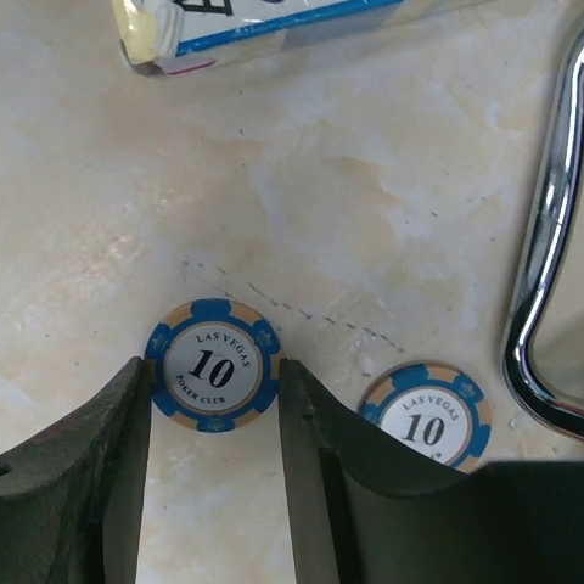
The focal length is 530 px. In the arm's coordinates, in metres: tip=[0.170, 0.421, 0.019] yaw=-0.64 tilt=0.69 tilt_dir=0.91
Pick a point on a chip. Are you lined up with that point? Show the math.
Chip: at (214, 346)
Spot straight below the gripper: (221, 368)
Offset right in the picture: about -0.002 m
Offset up in the picture: about 0.006 m
Picture right, in the arm's axes = (cos(yaw), sin(yaw)) = (cos(-0.64), sin(-0.64)) = (0.802, -0.597)
Picture up, in the arm's axes = (-sin(yaw), cos(yaw)) = (0.597, 0.802)
Move = offset right * picture right + offset up * picture up = -0.002 * (0.802, -0.597) + 0.006 * (0.597, 0.802) = (0.002, 0.006) m
Goal = tip + move = (0.170, 0.421) + (0.002, 0.006) = (0.172, 0.427) m
Distance to move = sqrt(0.002^2 + 0.006^2) = 0.006 m
Lined up (within 0.02 m)? 0.006 < 0.02, so yes
